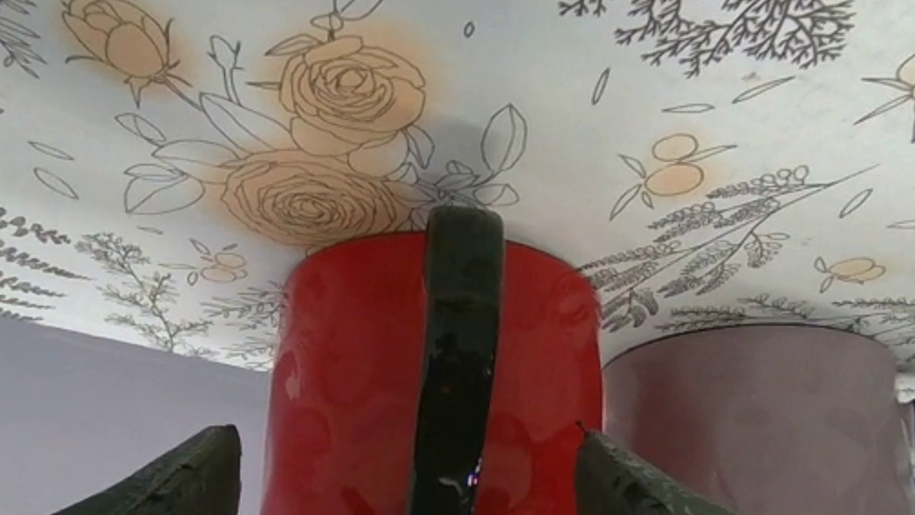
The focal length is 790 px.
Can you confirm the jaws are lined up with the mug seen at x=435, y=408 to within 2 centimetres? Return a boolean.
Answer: True
